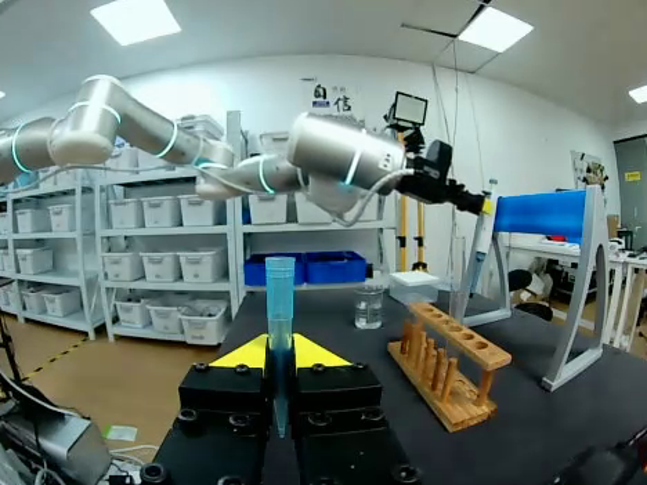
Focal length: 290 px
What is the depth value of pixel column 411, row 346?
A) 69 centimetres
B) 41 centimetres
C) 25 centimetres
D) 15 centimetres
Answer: B
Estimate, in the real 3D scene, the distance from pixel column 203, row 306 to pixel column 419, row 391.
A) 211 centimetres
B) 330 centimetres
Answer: A
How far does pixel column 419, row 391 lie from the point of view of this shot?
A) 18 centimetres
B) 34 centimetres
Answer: B
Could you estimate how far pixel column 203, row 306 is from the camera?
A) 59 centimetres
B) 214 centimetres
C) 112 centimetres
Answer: B
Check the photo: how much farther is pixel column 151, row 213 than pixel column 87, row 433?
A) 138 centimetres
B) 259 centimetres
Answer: A
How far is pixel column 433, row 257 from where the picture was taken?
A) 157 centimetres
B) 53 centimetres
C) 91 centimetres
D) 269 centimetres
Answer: D
